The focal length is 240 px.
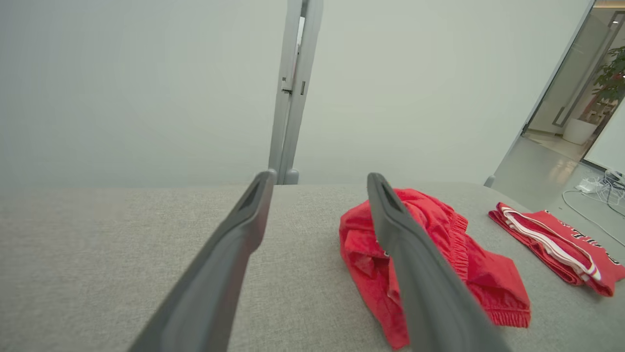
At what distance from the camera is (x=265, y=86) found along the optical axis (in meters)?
0.591

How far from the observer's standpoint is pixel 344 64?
0.627 meters

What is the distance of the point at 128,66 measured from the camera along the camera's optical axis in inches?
19.09

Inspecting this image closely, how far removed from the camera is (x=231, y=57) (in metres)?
0.537

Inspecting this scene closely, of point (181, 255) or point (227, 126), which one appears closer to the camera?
point (181, 255)

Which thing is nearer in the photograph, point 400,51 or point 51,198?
point 51,198

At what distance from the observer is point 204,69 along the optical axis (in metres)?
0.532

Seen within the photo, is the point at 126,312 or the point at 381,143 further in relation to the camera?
the point at 381,143

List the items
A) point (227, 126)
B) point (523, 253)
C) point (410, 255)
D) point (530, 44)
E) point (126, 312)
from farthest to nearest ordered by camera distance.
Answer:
point (530, 44), point (227, 126), point (523, 253), point (126, 312), point (410, 255)

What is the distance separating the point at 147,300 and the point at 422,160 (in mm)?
903

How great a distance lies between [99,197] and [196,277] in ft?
1.136

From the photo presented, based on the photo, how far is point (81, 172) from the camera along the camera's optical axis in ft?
1.811

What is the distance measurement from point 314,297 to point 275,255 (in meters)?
0.063

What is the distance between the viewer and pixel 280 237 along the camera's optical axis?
0.293m

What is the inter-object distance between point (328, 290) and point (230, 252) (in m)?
0.202

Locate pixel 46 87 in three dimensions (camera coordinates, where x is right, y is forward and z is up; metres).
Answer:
(-0.538, 0.455, 0.163)

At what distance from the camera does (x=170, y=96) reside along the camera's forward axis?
1.759ft

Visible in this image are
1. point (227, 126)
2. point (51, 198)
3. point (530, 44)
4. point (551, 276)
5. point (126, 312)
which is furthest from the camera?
point (530, 44)

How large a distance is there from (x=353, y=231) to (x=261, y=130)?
45.9 cm

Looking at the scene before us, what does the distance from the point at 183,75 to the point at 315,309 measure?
0.538 m

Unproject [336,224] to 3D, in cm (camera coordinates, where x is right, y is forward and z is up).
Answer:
(3.4, 33.5, -7.9)

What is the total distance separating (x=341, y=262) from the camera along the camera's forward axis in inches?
10.81

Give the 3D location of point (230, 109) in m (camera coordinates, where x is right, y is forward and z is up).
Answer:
(-0.202, 0.592, 0.145)
